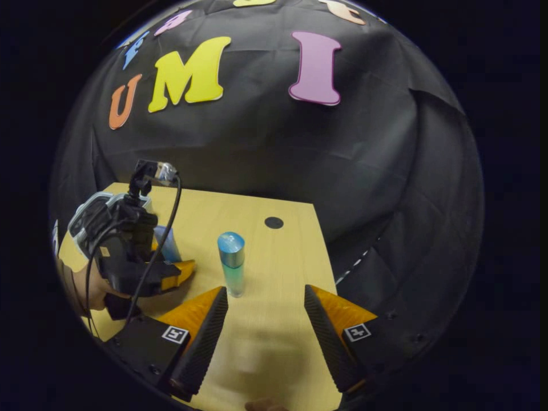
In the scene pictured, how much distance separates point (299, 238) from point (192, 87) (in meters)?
0.70

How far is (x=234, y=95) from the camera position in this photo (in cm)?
53.3

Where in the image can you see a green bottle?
(232, 264)

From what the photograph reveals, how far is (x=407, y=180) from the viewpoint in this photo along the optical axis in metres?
0.69

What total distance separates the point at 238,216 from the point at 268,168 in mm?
235

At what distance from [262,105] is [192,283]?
0.63 meters

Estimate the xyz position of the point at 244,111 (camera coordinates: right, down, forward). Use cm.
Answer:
(-9.6, -37.2, 56.6)

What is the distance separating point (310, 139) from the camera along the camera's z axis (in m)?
0.62

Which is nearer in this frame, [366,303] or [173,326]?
[173,326]

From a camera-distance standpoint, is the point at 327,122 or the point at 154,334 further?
the point at 327,122

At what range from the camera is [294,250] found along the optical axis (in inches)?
19.07

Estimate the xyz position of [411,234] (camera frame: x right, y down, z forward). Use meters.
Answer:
(0.602, 0.124, 0.643)

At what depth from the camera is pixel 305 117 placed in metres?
0.58

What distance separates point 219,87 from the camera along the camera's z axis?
506mm

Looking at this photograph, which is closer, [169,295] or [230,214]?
[169,295]

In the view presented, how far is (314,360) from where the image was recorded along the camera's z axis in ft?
0.70

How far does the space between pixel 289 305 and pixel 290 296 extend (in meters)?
0.02

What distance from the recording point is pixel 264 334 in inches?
10.41
